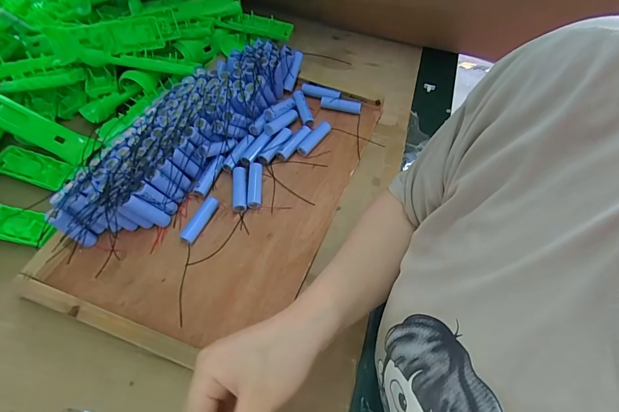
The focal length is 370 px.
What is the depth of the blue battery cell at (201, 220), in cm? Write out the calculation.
Edge pixels: (215, 198), (184, 241)
Real span ≈ 7.0 cm
Apparent span = √((215 - 184)² + (241 - 198)²) = 53 px
Depth = focal length · real span / apparent span = 370 · 7.0 / 53 = 48.9 cm
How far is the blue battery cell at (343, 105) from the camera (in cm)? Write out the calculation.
Edge pixels: (320, 101), (361, 108)
Real span ≈ 6.9 cm
Apparent span = √((361 - 320)² + (108 - 101)²) = 42 px
Depth = focal length · real span / apparent span = 370 · 6.9 / 42 = 60.8 cm
